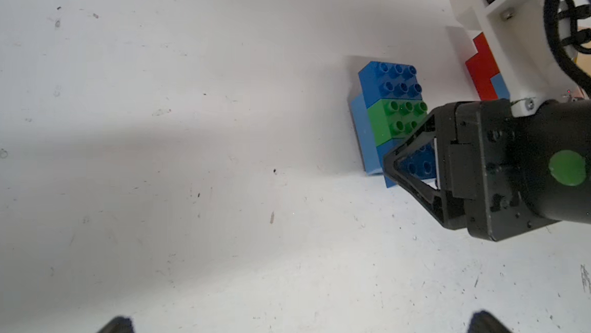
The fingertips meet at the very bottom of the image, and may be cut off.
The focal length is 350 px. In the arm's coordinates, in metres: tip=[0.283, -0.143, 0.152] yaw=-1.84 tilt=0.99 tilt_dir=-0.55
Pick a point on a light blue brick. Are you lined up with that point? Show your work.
Light blue brick: pixel (364, 136)
Spot straight below the gripper: (210, 322)
Error right in the image ≈ 0.113 m
Error up in the image ≈ 0.130 m
Image right, in the arm's axes = (cos(yaw), sin(yaw)) = (cos(-1.84), sin(-1.84)) = (-0.266, -0.964)
Image up, in the arm's axes = (-sin(yaw), cos(yaw)) = (0.964, -0.266)
Move = error right × image right + error up × image up = 0.113 × (-0.266, -0.964) + 0.130 × (0.964, -0.266) = (0.095, -0.144) m
Target = tip + move = (0.283, -0.143) + (0.095, -0.144) = (0.378, -0.287) m
Distance to move = √(0.095² + (-0.144)²) = 0.173 m
Lined up (within 0.02 m)? 0.173 ≥ 0.02, so no
